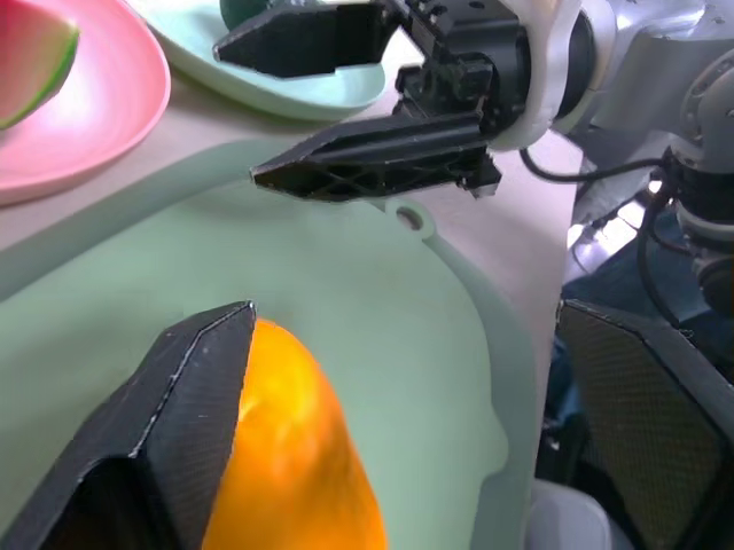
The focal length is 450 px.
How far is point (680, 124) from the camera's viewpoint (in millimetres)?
191

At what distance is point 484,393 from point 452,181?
109mm

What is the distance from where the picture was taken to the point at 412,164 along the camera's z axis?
14.3 centimetres

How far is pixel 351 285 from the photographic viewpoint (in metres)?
0.22

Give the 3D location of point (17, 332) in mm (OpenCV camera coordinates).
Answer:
(-110, 18, 141)

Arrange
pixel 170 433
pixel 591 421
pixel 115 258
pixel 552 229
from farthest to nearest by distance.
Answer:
pixel 552 229 > pixel 115 258 > pixel 591 421 > pixel 170 433

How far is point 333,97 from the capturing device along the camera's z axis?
0.33 meters

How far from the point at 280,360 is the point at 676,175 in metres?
0.23

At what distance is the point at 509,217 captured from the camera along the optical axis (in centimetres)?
34.7

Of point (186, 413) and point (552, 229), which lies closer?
point (186, 413)

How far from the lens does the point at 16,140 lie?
0.609 ft

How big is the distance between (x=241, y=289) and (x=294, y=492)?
100 millimetres

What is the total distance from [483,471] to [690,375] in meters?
0.14

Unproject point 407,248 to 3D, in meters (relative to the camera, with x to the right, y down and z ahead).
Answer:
(0.023, -0.017, 0.256)

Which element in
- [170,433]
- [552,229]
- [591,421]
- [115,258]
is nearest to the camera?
[170,433]

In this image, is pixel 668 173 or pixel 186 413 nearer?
pixel 186 413

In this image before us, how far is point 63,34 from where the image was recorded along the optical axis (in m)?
0.17

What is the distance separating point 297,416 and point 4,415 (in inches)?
3.44

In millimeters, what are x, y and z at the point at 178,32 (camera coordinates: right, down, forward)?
(-119, -156, 282)

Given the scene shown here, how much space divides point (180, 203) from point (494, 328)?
0.17 m

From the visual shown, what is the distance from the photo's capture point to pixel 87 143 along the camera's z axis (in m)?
0.20

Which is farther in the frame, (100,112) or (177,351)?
(100,112)

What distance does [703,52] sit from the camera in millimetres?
165
